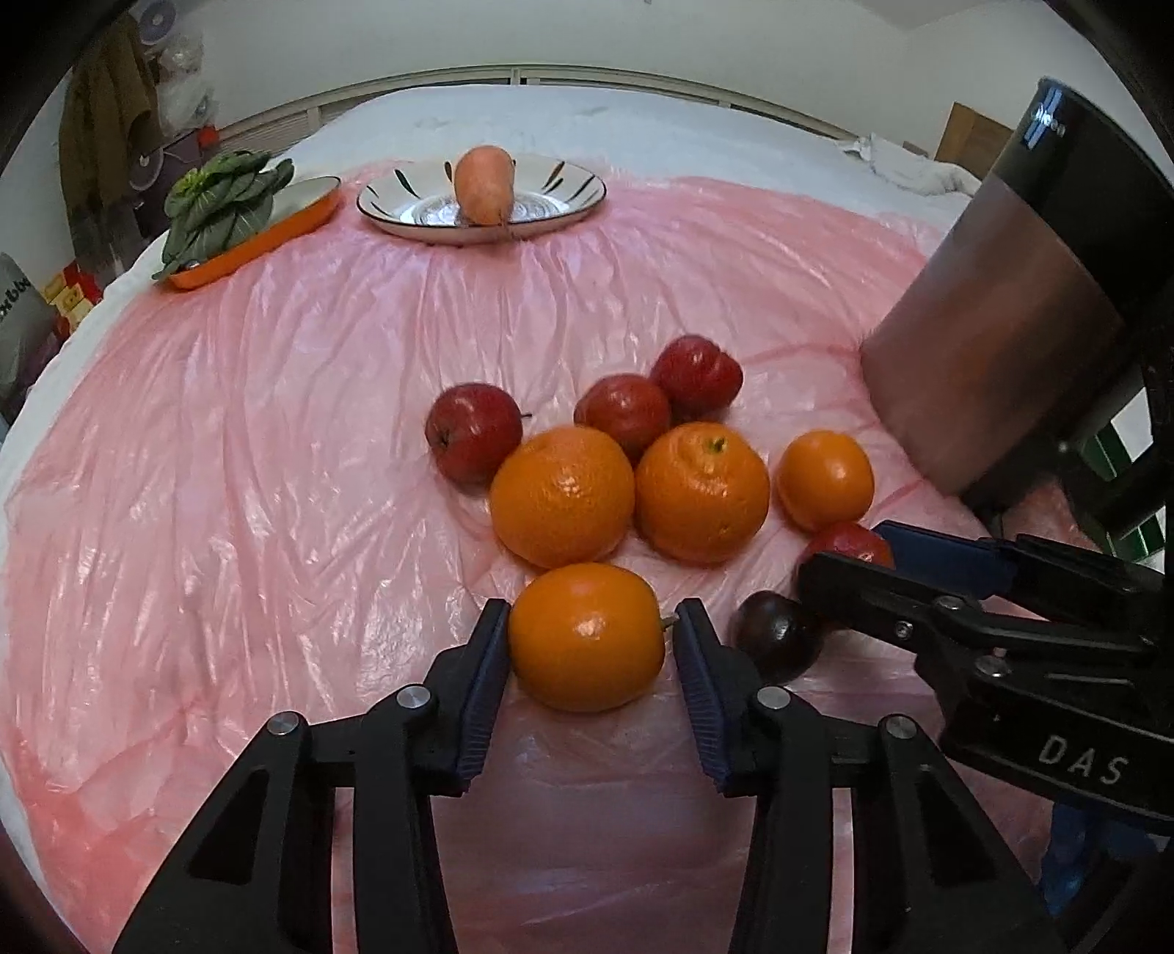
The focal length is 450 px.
Is the claim 'the dark plum-like fruit at pixel [775, 635] is nearer the camera than the carrot' true? Answer: Yes.
Suppose the oranges and the carrot swapped spots. In the image, which side of the oranges would the carrot then be on: left or right? Answer: Right.
If you average the pixel positions of the oranges and the carrot, is the result to the right or left of the oranges? Answer: Left.
Would the oranges need a longer hook than the carrot to pull it in to the camera? Answer: No.
